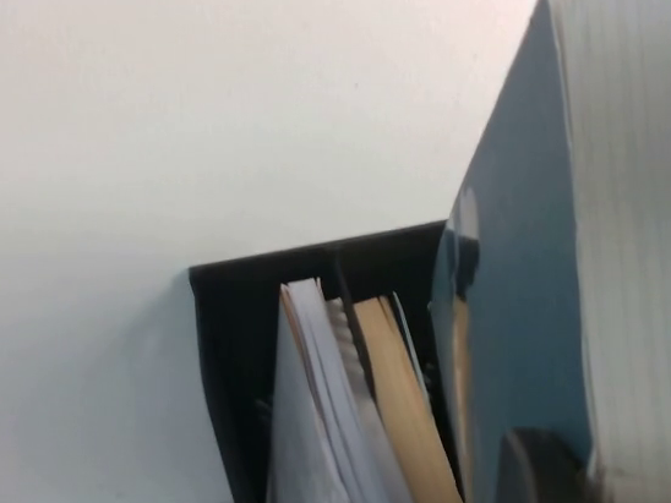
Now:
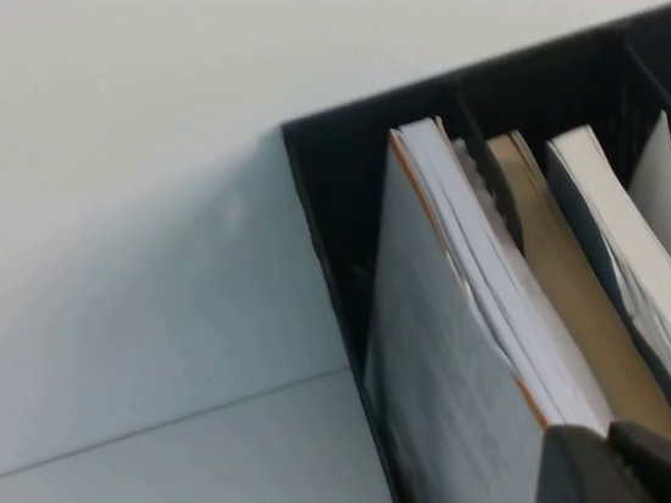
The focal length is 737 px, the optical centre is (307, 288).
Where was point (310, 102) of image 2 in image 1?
[217, 255]
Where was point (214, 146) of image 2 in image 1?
[131, 283]
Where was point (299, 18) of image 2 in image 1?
[208, 190]
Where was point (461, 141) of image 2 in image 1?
[339, 300]
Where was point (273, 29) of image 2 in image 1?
[186, 197]
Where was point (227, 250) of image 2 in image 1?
[138, 374]
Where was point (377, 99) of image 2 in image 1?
[272, 260]
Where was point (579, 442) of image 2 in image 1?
on the gripper
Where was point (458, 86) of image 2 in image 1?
[339, 257]
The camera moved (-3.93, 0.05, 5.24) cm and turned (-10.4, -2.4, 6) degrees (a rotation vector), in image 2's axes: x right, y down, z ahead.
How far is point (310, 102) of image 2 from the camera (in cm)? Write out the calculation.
Match in image 1: (217, 255)
Lens distortion: small
With the camera's turn undone = (217, 255) rotated by (10.4, 2.4, -6) degrees = (236, 127)
Disparity in x = 236 − 310 = -74 px
Pixels from centre = 236 − 307 = -71 px
Depth = (focal length × move right − pixels from centre × move ahead) / disparity = (737 × (-3.93) − (-71) × 5.24) / (-74) = (-2896.41 − (-372.04)) / (-74) = -2524.37 / (-74) = 34.1 cm
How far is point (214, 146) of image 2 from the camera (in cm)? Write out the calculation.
Match in image 1: (131, 283)
Lens distortion: small
With the camera's turn undone = (131, 283) rotated by (10.4, 2.4, -6) degrees = (154, 166)
Disparity in x = 154 − 214 = -60 px
Pixels from centre = 154 − 307 = -153 px
Depth = (focal length × move right − pixels from centre × move ahead) / disparity = (737 × (-3.93) − (-153) × 5.24) / (-60) = (-2896.41 − (-801.72)) / (-60) = -2094.69 / (-60) = 34.9 cm
